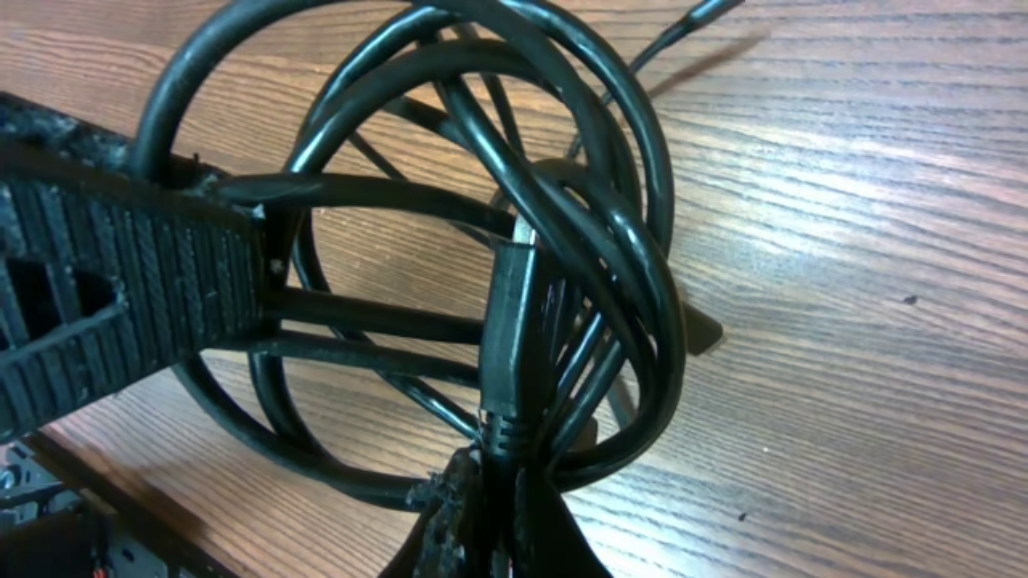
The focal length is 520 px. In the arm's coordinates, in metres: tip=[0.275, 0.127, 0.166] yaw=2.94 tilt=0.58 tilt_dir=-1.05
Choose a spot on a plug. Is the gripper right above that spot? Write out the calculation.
Plug: pixel (511, 344)
Where the gripper would land: (651, 356)
Gap right in the image ~ 0.004 m
Gap up in the image ~ 0.025 m
Image right, in the arm's axes = (cos(yaw), sin(yaw)) = (cos(2.94), sin(2.94)) = (-0.980, 0.200)
Image up, in the arm's axes = (-sin(yaw), cos(yaw)) = (-0.200, -0.980)
Move = gap right * image right + gap up * image up = 0.004 * (-0.980, 0.200) + 0.025 * (-0.200, -0.980) = (-0.009, -0.024) m
Goal = tip + move = (0.275, 0.127) + (-0.009, -0.024) = (0.266, 0.103) m
Length of the move = sqrt((-0.009)**2 + (-0.024)**2) = 0.026 m
Lined up (within 0.02 m)? 0.026 >= 0.02, so no
